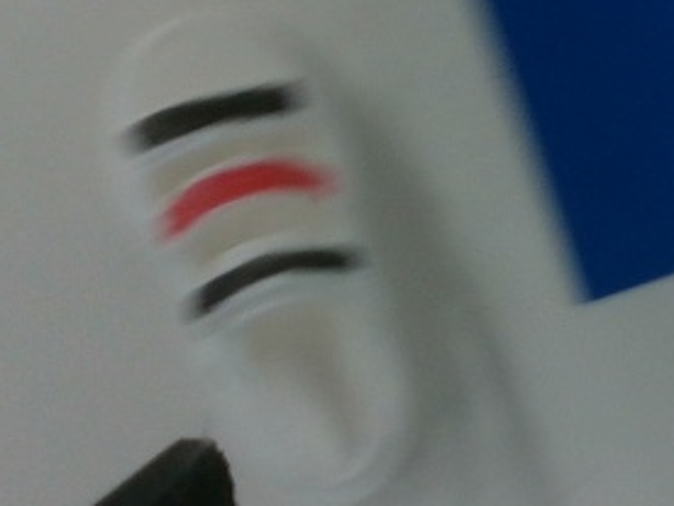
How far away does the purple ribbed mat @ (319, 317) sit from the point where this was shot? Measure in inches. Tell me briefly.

No purple ribbed mat in view, so I can't say.

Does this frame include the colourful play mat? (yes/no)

No

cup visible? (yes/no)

No

